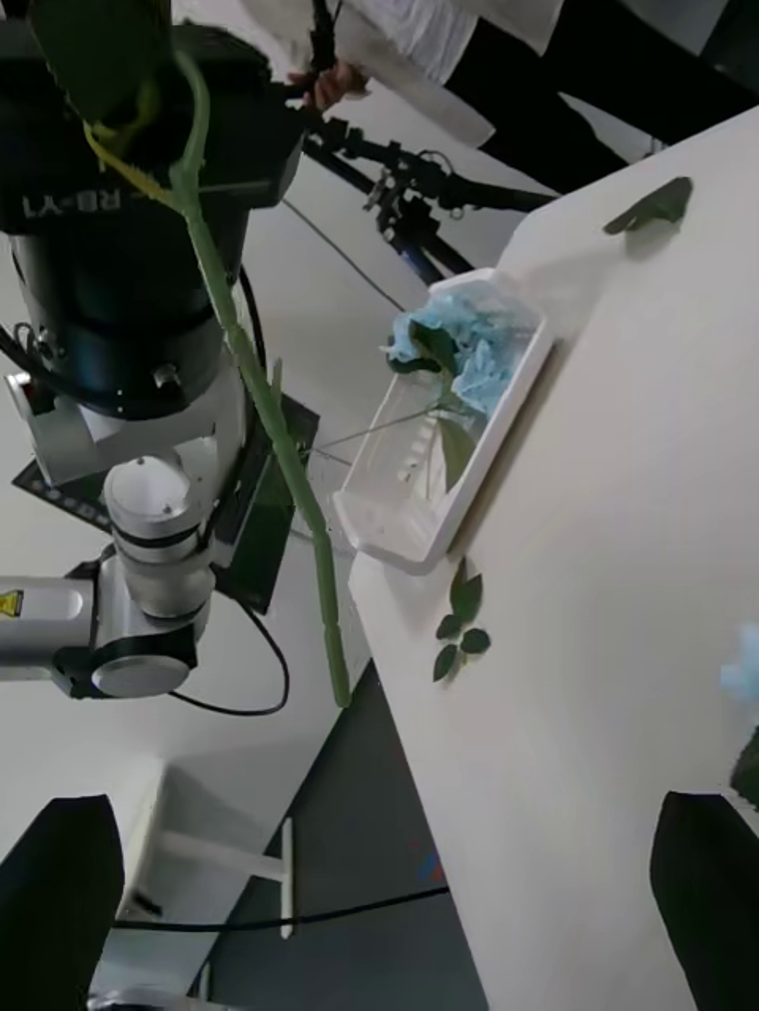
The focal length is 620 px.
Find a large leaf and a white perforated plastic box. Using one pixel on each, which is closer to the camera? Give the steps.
Large leaf: pixel (98, 57), depth ~ 16.7 cm
White perforated plastic box: pixel (396, 496), depth ~ 99.2 cm
Depths: 16.7 < 99.2
Closer: large leaf
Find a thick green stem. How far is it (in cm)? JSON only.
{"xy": [185, 174], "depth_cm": 17.8}
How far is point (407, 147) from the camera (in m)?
2.256
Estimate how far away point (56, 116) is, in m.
0.177
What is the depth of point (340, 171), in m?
1.222
